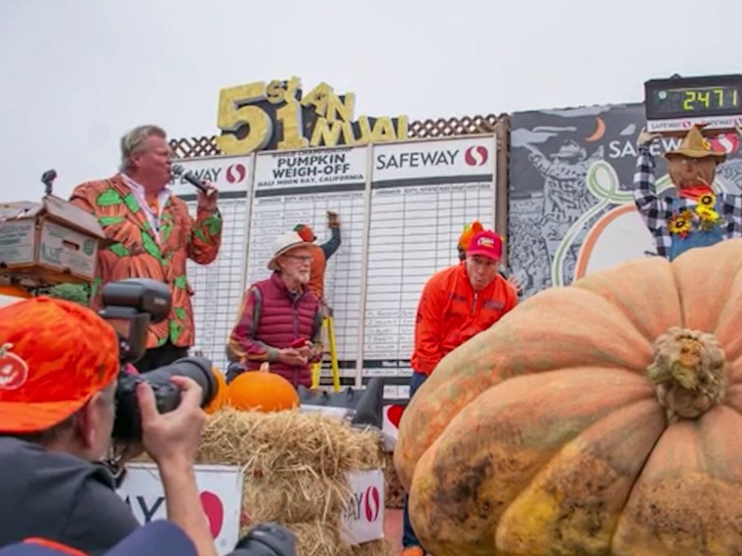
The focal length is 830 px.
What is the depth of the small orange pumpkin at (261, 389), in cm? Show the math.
Opposite edges: (226, 390), (298, 394)
Actual size ≈ 32.1 cm
Size in the image = √((298 − 226)² + (394 − 390)²) = 72 px
Distance from the camera = focal length × actual size ÷ size in the image = 830 × 32.1 ÷ 72 = 370.0 cm
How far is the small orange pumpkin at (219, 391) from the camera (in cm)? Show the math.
Opposite edges: (220, 370), (210, 414)
Actual size ≈ 18.8 cm
Size in the image = √((220 − 210)² + (414 − 370)²) = 45 px
Distance from the camera = focal length × actual size ÷ size in the image = 830 × 18.8 ÷ 45 = 346.8 cm
